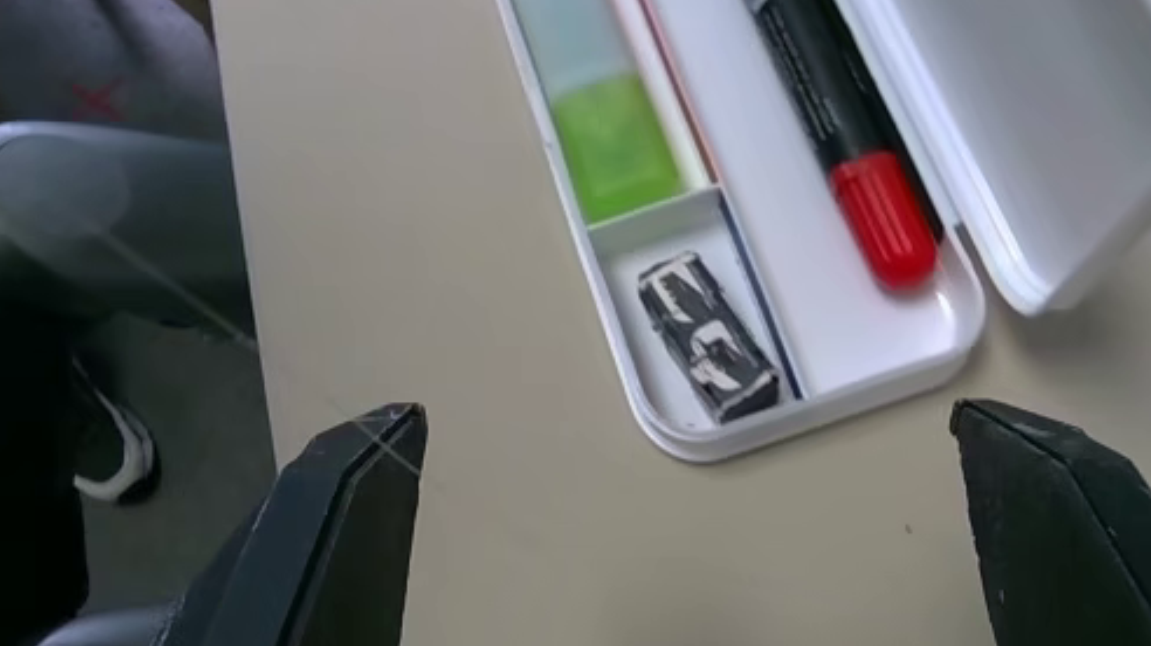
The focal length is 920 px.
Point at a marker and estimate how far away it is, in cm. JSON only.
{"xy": [855, 143], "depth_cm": 22.9}
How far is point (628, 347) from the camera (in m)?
0.234
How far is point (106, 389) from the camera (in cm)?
112.5
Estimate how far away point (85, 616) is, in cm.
36.7
